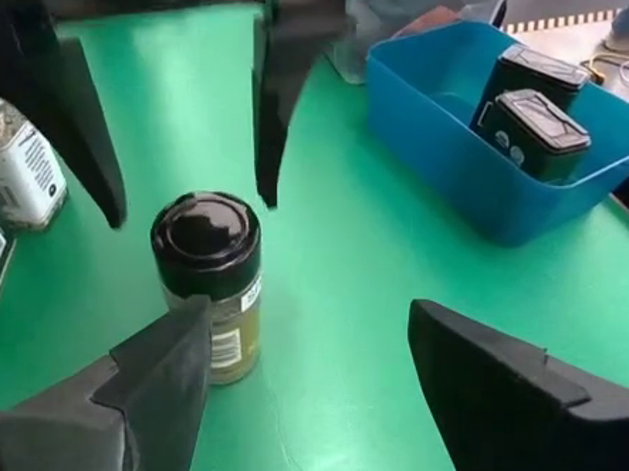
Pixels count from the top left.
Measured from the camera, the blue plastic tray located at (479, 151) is 30.9 cm away.
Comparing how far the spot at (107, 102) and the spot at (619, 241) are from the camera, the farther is the spot at (107, 102).
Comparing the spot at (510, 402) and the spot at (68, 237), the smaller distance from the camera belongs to the spot at (510, 402).
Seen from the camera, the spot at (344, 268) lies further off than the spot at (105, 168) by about 13.8 cm.
